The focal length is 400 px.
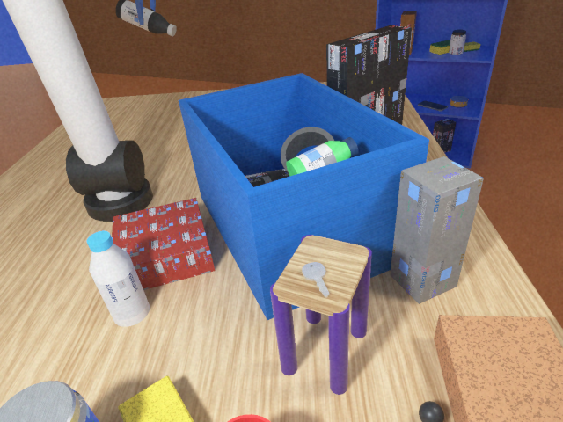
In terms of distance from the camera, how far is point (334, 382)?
469 mm

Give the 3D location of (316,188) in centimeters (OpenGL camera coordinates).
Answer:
(4.3, 2.8, -49.2)

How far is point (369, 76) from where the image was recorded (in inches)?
31.11

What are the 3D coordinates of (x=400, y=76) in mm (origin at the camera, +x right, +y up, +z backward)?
(257, 289, -856)

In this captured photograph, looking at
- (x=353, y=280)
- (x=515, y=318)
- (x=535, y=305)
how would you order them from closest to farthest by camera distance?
1. (x=353, y=280)
2. (x=515, y=318)
3. (x=535, y=305)

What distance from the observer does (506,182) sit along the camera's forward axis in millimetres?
1928

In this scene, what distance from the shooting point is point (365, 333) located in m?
0.543

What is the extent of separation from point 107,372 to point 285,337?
25.7 centimetres

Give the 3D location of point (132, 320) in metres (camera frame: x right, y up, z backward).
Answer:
(-0.221, -0.163, -0.589)

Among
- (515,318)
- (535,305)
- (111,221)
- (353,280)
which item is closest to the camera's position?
(353,280)

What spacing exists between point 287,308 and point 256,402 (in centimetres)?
13.8

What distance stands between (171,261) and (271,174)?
0.236 m

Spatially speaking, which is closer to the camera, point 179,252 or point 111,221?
point 179,252

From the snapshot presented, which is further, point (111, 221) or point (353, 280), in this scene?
point (111, 221)

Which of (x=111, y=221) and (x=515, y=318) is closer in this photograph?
(x=515, y=318)

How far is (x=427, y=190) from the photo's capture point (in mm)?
486

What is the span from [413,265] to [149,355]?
0.390 m

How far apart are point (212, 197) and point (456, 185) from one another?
410 millimetres

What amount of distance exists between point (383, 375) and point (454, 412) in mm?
87

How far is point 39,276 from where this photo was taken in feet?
2.302

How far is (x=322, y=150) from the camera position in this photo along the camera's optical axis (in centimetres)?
58.9

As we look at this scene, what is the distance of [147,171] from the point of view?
99.1 centimetres

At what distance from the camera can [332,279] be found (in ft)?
1.427
